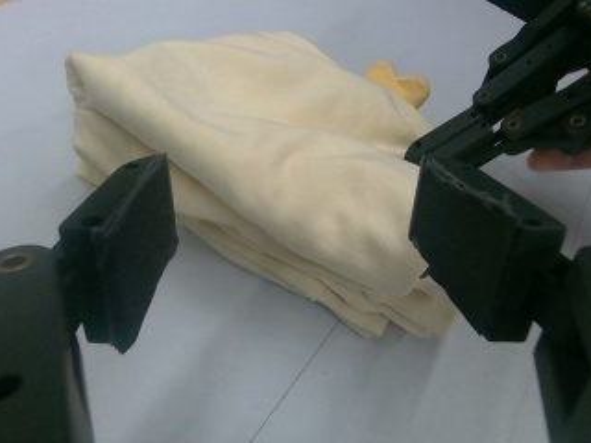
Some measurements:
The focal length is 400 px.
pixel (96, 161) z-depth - 18.7 cm
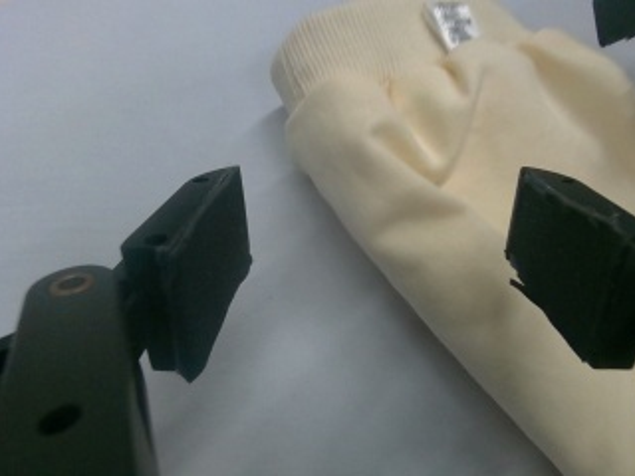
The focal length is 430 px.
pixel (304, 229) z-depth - 15.5 cm
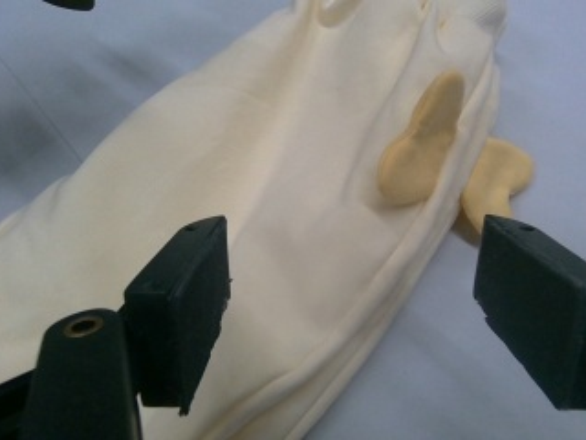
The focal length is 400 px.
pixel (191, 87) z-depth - 19.4 cm
